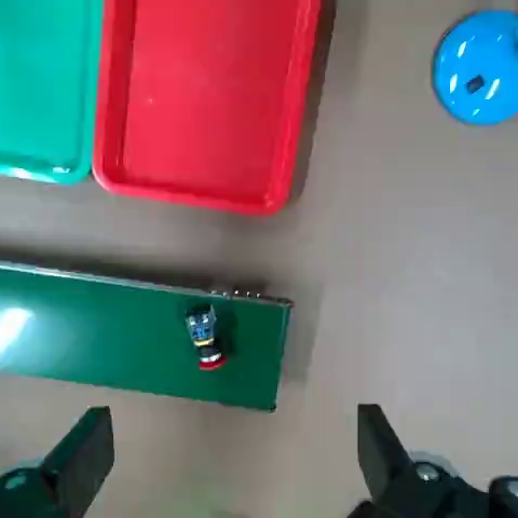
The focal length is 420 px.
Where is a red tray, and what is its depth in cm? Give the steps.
Location: (203, 78)
Endpoints: (99, 91), (303, 108)
Apparent size = sqrt((303 - 99)**2 + (108 - 91)**2) = 205 px
Real size ~ 26.1 cm
Distance = focal length * real size / apparent size = 420 * 26.1 / 205 = 53.5 cm
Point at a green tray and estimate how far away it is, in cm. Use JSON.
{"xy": [79, 328], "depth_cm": 55.6}
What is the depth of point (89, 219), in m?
0.595
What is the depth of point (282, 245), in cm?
60.1
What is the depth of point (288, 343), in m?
0.632
